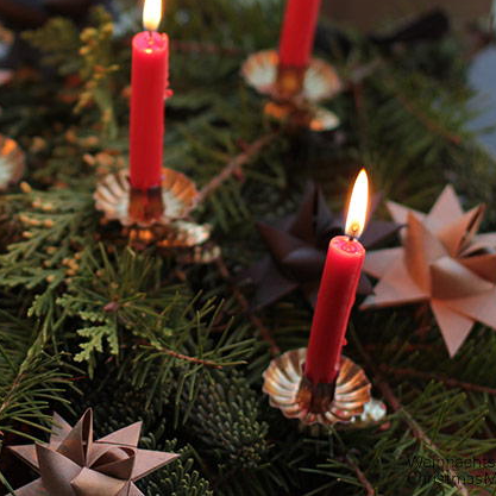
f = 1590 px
<question>wondering how long the fluted brass candle holder near (157,214) is
In millimeters, please. Leave out the unit.</question>
<answer>54</answer>
<question>Estimate the fluted brass candle holder near (157,214)'s real width, not how big it looks in the image. In millimeters, please. Leave out the unit.</question>
<answer>33</answer>
<question>How wide is the red candle near (337,292) where the fingers would close on it? In millimeters, please. Leave out the unit.</question>
<answer>12</answer>
